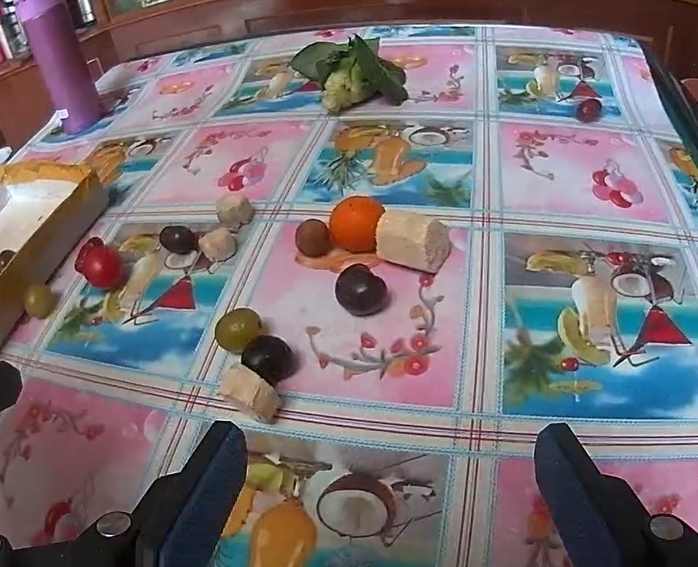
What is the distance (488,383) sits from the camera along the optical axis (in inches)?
8.66

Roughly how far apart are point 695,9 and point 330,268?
51.10 inches

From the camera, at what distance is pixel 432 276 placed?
27.4 cm

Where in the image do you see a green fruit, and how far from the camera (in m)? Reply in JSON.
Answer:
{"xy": [238, 328], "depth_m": 0.244}

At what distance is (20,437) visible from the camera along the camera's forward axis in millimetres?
232

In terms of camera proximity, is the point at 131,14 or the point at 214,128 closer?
the point at 214,128

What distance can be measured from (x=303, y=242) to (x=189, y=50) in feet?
1.633

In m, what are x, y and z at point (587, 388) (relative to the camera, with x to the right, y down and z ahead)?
(0.115, 0.051, 0.208)

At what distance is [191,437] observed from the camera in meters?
0.223

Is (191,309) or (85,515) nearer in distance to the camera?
(85,515)

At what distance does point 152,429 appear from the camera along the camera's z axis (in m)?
0.229

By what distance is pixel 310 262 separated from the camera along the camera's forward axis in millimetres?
295

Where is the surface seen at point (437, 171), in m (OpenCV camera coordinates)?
(0.065, -0.083, 0.346)

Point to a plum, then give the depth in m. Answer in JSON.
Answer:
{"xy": [267, 360], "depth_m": 0.228}

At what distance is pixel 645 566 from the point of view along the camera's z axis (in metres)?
0.058

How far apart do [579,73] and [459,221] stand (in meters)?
0.272

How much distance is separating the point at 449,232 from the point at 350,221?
65mm

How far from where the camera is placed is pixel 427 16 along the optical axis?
44.41 inches

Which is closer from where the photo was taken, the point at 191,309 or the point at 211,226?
the point at 191,309
